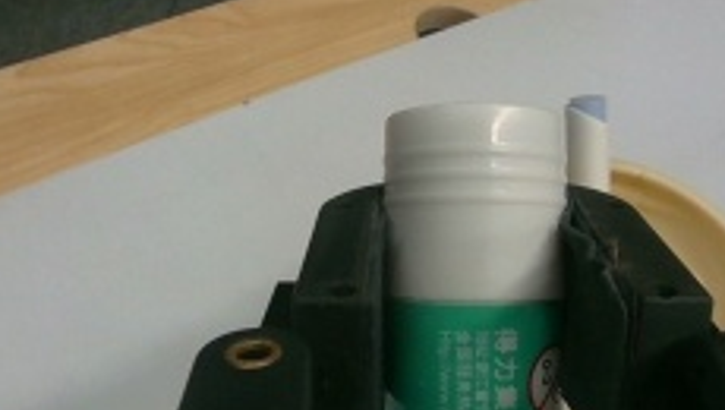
Question: How far does the green-and-white glue stick @ (474,159) lie from the point of view of this shot, in centimeters? No need to be exact.
Answer: Approx. 8 cm.

Question: Which lies at the greater depth: the point at (310,225) or the point at (351,42)?
Answer: The point at (351,42).

Question: Which of the point at (33,48) and the point at (685,20) is at the front, depth-wise?
Answer: The point at (685,20).

Question: From this vantage point, how far off is the point at (332,140), in centimeters? No need to be exact.
Answer: Approx. 33 cm.

Question: Hey, which is nearer the camera, the point at (263,134) or the point at (427,52)?
Answer: The point at (263,134).

Question: What is the Euclidean distance between the green-and-white glue stick @ (474,159) and the point at (427,52), in centimeters? No need to be exact.
Answer: Approx. 31 cm.

Question: Estimate how far the point at (33,48) lies from the point at (685,20) in the physical scene. Give it in centimeters. No need to be exact.
Answer: Approx. 113 cm.

